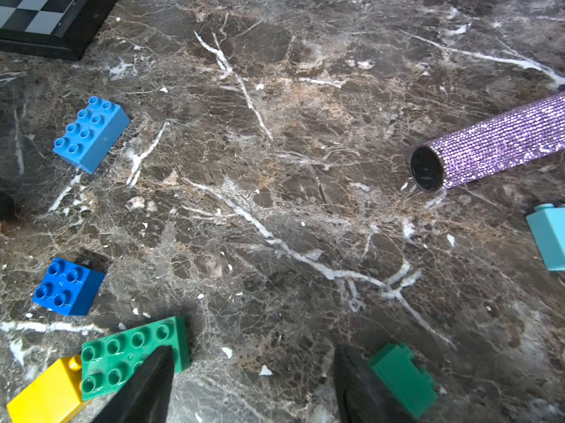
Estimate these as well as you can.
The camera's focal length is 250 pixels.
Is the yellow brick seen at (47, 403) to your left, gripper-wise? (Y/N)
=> Y
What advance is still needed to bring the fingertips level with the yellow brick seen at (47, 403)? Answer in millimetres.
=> 29 millimetres
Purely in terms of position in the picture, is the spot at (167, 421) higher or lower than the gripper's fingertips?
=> lower
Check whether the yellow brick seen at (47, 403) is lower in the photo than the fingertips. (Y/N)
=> Y
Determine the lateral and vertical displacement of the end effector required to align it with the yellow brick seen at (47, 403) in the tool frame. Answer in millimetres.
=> left 129 millimetres; down 85 millimetres
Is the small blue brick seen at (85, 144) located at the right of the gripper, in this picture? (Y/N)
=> N
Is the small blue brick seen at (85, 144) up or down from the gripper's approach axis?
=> up
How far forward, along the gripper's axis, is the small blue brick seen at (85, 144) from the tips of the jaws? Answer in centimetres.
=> 16 centimetres
